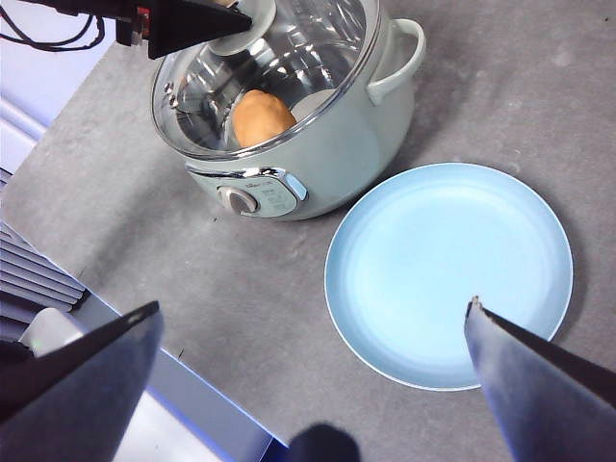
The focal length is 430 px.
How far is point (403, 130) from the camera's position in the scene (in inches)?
16.91

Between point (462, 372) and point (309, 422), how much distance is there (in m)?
0.139

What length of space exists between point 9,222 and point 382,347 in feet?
2.210

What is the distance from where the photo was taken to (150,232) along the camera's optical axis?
22.43 inches

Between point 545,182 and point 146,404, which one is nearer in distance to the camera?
point 545,182

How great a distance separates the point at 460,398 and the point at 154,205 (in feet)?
1.467

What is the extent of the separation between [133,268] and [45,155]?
1.215 feet

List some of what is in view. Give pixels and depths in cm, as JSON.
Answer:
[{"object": "plate", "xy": [449, 273], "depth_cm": 38.2}, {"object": "potato", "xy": [262, 115], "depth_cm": 41.3}]

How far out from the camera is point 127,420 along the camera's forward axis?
110mm

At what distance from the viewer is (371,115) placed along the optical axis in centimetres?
37.7

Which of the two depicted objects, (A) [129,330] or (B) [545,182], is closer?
(A) [129,330]

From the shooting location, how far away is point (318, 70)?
0.518 meters

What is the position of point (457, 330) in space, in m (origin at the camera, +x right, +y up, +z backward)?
(0.117, -0.083, -0.358)

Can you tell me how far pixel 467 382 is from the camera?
328 mm

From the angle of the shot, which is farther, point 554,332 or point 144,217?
point 144,217

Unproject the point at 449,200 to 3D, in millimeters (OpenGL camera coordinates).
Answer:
(126, 27, -409)

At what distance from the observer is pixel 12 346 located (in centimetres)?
56.7

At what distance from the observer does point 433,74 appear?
1.615 feet
